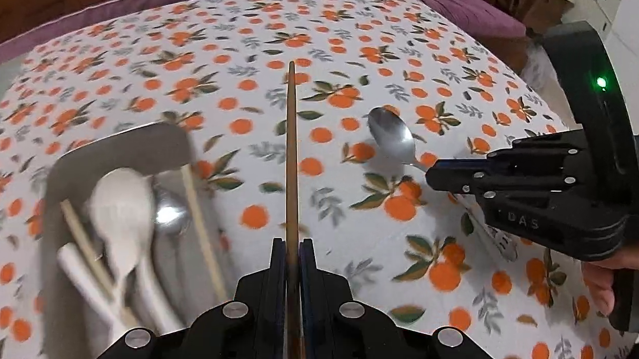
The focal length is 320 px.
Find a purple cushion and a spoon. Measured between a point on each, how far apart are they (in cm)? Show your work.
Purple cushion: at (462, 1), depth ≈ 90.8 cm
Spoon: at (390, 134), depth ≈ 23.1 cm
Offset in the image plane ≈ 80.5 cm
Depth offset = 90.8 − 23.1 = 67.7 cm
Total distance = √(offset in the image plane² + depth offset²) = √(80.5² + 67.7²) = 105.2 cm
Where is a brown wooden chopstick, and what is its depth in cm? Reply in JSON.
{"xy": [292, 149], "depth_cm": 16.2}
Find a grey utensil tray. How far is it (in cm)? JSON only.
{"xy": [119, 144], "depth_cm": 22.0}
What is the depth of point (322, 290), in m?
0.087
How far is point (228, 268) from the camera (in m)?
0.209
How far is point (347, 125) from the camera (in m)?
0.308
